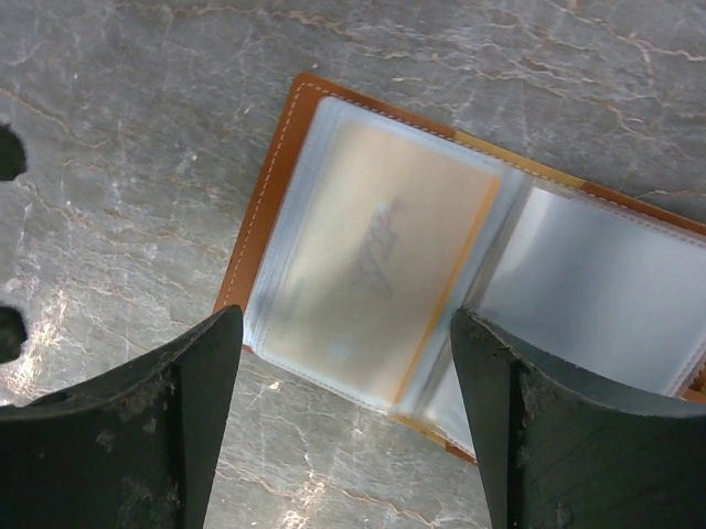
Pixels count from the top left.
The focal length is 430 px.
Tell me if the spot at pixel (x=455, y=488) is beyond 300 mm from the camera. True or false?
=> false
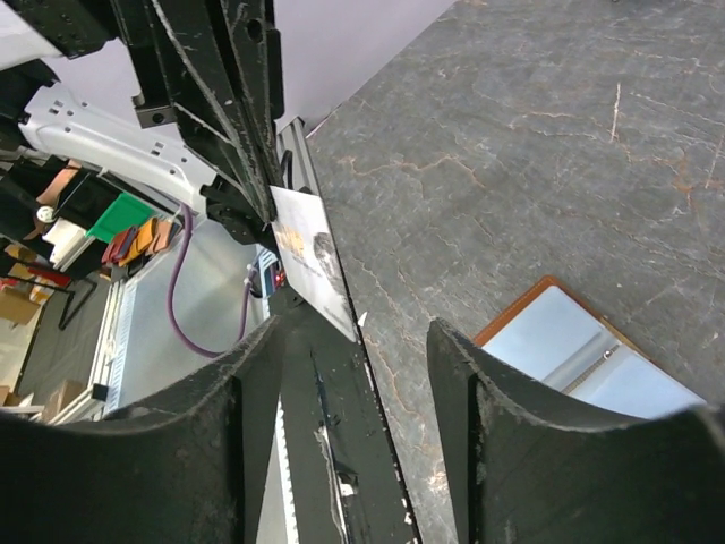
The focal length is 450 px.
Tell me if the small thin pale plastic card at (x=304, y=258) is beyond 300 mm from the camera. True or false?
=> false
